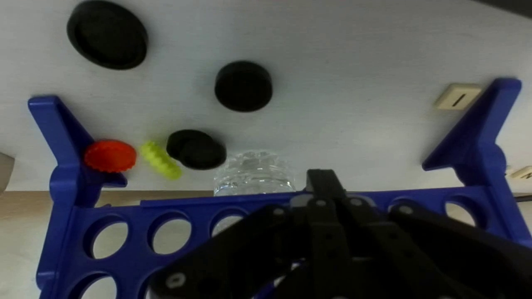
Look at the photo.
- Work out how far the yellow chip located at <161, 159> is from the camera's viewpoint. [m] A rough figure will do. Leave out the unit.
= 0.22
- Find the distance between the red chip located at <109, 155> and the camera. [m] A rough figure will do. Leave out the unit.
= 0.21
